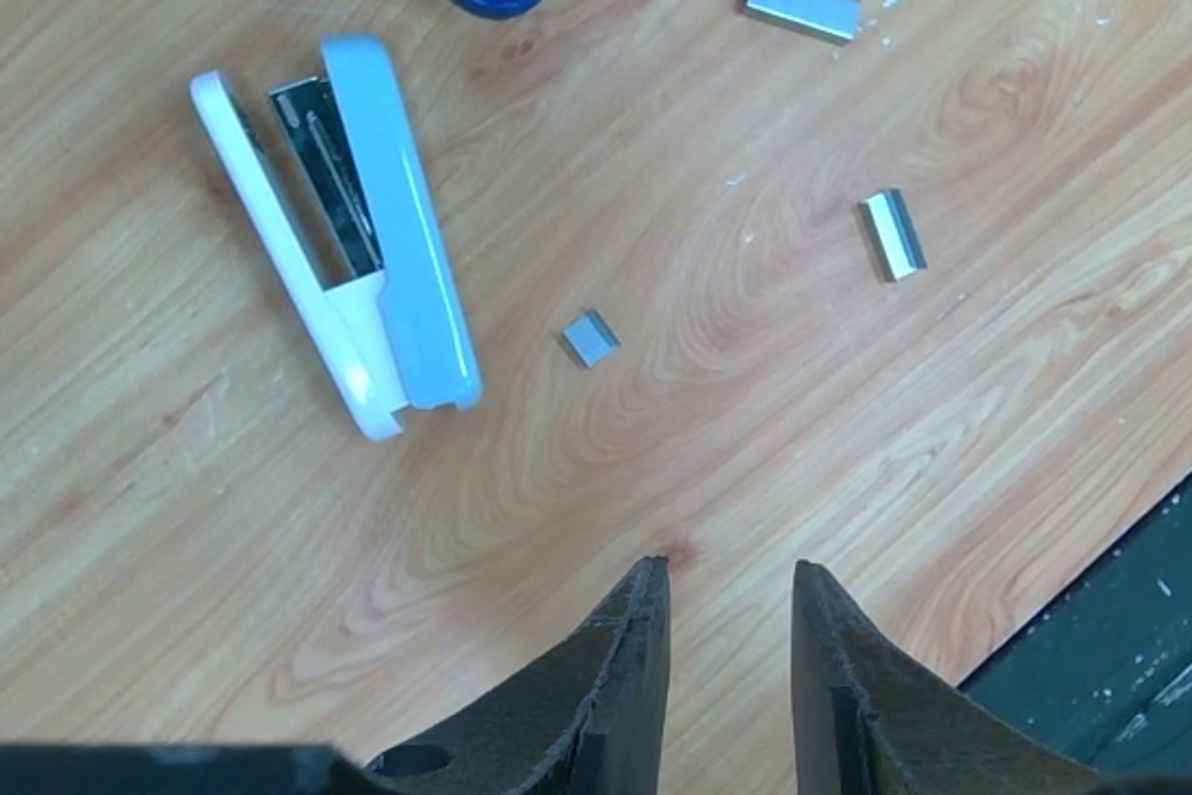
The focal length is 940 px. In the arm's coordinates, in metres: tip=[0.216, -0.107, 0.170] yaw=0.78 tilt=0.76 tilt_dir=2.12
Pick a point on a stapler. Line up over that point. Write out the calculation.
Stapler: at (384, 315)
Going straight down, the gripper lands at: (617, 446)
Error right in the image ≈ -0.067 m
Error up in the image ≈ 0.041 m
Image right, in the arm's axes = (cos(yaw), sin(yaw)) = (cos(0.78), sin(0.78)) = (0.711, 0.703)
Image up, in the arm's axes = (-sin(yaw), cos(yaw)) = (-0.703, 0.711)
Move = error right × image right + error up × image up = -0.067 × (0.711, 0.703) + 0.041 × (-0.703, 0.711) = (-0.076, -0.018) m
New position = tip + move = (0.216, -0.107) + (-0.076, -0.018) = (0.140, -0.125) m
Distance to move = √((-0.076)² + (-0.018)²) = 0.078 m
Lined up before the move (within 0.02 m)? 0.078 ≥ 0.02, so no
